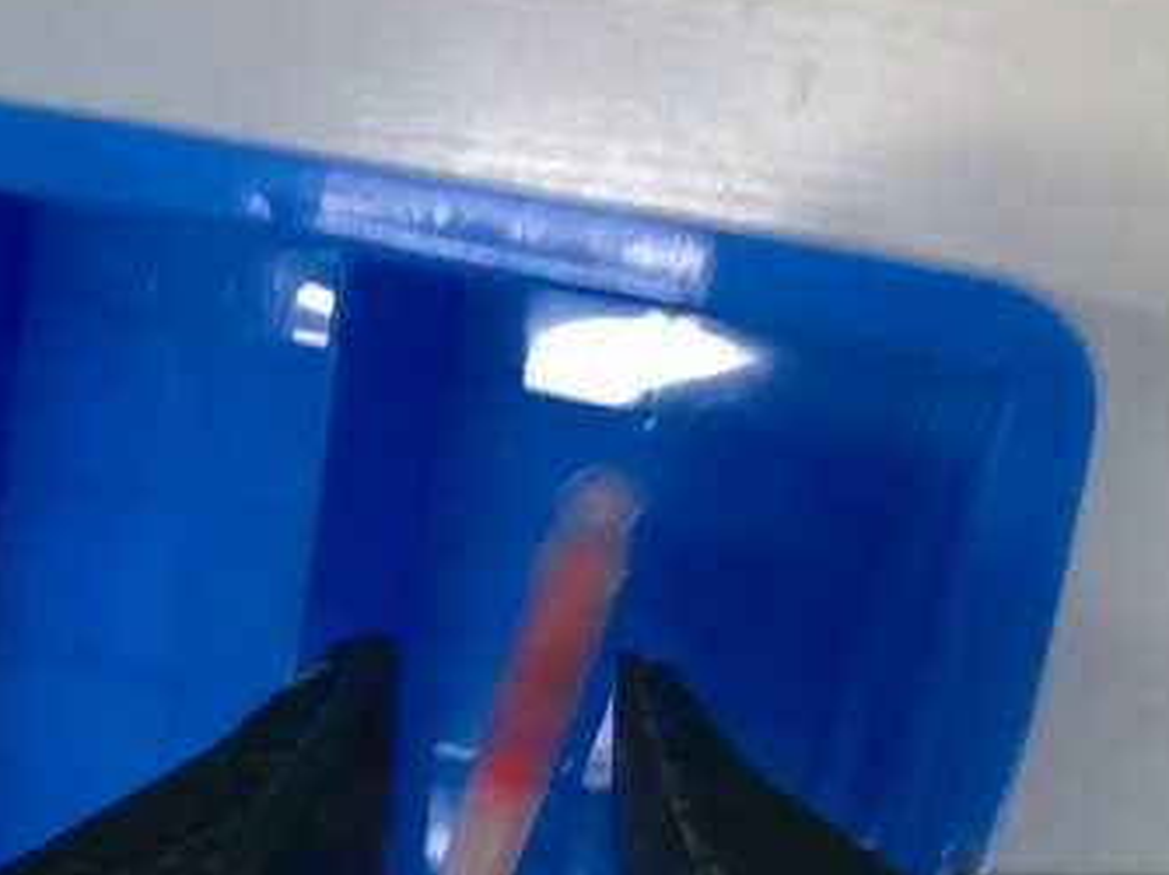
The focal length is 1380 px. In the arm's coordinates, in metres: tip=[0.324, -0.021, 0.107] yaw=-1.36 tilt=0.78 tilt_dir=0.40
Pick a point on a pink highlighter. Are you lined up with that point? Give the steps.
Pink highlighter: pixel (586, 551)
Going straight down, the gripper lands at: (616, 562)
Error right in the image ≈ -0.005 m
Error up in the image ≈ 0.001 m
Image right, in the arm's axes = (cos(yaw), sin(yaw)) = (cos(-1.36), sin(-1.36)) = (0.209, -0.978)
Image up, in the arm's axes = (-sin(yaw), cos(yaw)) = (0.978, 0.209)
Move = error right · image right + error up · image up = -0.005 · (0.209, -0.978) + 0.001 · (0.978, 0.209) = (0.000, 0.005) m
New position = tip + move = (0.324, -0.021) + (0.000, 0.005) = (0.324, -0.016) m
Distance to move = √(0.000² + 0.005²) = 0.005 m
Lined up (within 0.02 m)? 0.005 < 0.02, so yes
